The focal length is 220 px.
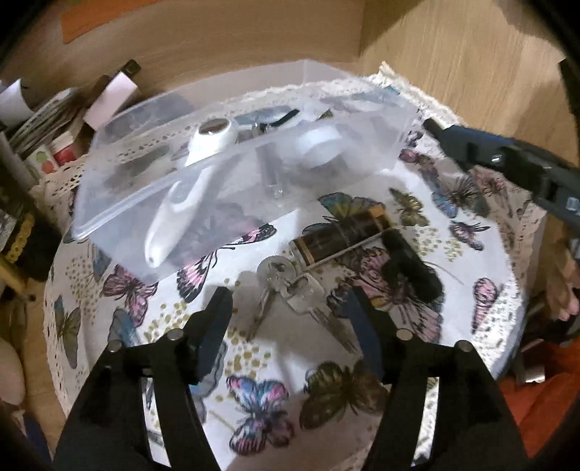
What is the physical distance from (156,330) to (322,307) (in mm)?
108

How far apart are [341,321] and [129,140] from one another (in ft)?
0.866

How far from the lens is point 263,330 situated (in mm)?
122

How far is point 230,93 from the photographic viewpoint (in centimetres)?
22.7

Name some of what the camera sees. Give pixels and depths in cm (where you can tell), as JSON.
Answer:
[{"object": "clear plastic box", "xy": [152, 203]}, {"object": "dark lighter", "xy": [344, 236], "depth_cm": 14.9}, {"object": "black block", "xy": [410, 268], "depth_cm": 13.4}]

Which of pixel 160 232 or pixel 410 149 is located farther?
pixel 410 149

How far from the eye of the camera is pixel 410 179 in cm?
20.2

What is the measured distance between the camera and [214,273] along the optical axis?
0.139 m

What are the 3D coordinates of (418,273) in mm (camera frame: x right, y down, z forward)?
(86, 27, 130)

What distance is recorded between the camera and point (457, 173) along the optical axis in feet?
0.676

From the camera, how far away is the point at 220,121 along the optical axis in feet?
0.597

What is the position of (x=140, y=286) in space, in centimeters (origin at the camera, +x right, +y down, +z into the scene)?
(-10.7, 3.7, 12.9)

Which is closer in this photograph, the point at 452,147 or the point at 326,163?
the point at 452,147

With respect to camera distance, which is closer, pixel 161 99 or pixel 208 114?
pixel 161 99

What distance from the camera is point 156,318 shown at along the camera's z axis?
11.7 cm

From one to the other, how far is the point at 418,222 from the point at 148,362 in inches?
8.12

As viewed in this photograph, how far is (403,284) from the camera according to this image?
0.139 meters

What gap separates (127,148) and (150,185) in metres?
0.172
